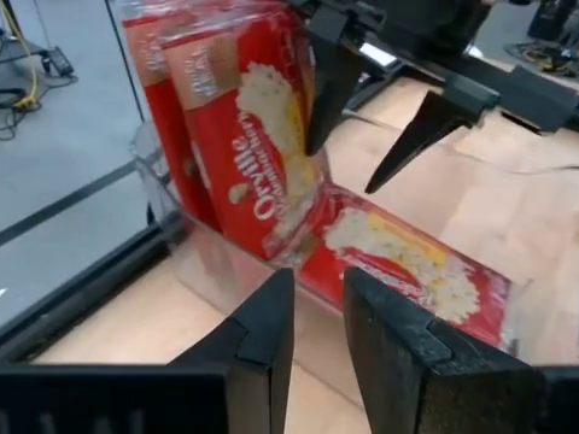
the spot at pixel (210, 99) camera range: 0.19 metres
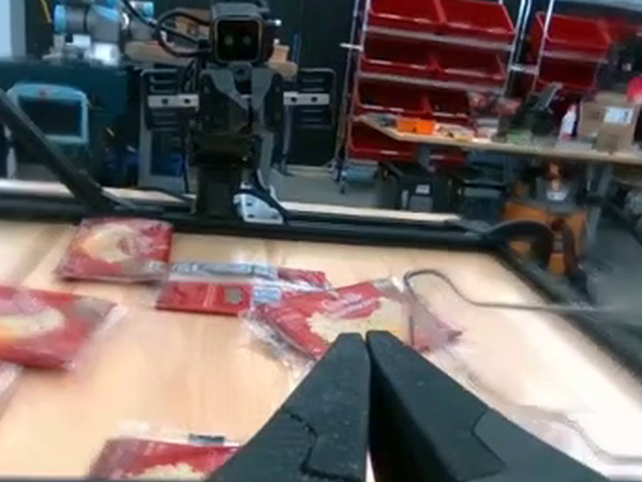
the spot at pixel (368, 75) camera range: 4.14 metres
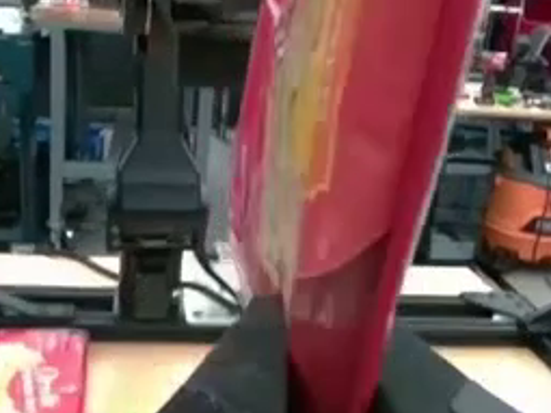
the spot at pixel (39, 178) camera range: 2.72 metres
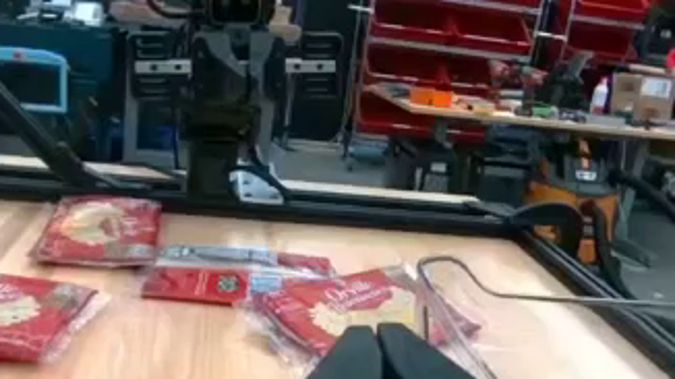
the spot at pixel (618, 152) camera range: 3.53 metres
